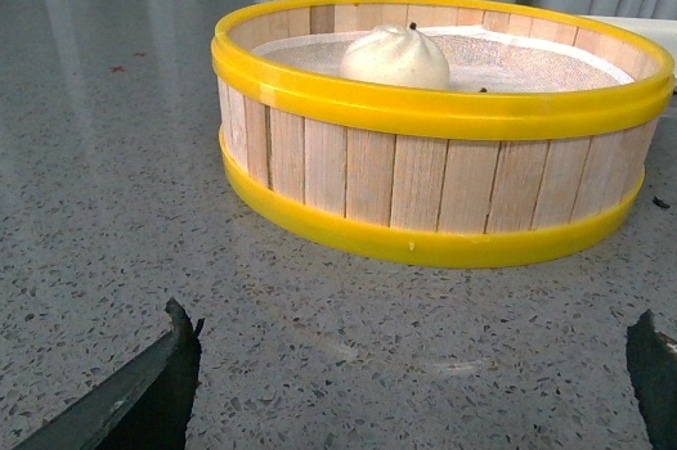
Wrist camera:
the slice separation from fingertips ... Not in the image
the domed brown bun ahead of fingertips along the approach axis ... Can't see any domed brown bun
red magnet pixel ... Not in this picture
